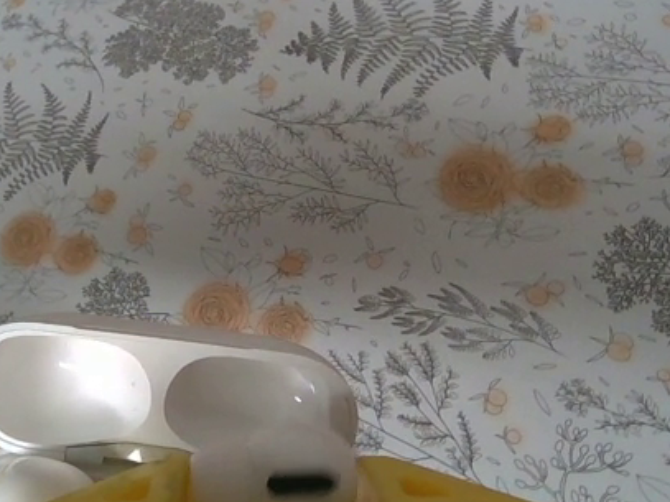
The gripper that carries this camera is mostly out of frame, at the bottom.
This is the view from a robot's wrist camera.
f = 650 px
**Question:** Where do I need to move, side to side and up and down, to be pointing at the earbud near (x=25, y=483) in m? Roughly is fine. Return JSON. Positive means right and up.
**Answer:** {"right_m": -0.04, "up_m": 0.00}

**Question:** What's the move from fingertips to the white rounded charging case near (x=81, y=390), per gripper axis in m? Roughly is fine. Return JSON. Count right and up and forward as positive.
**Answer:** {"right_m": -0.03, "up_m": 0.01, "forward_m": 0.01}

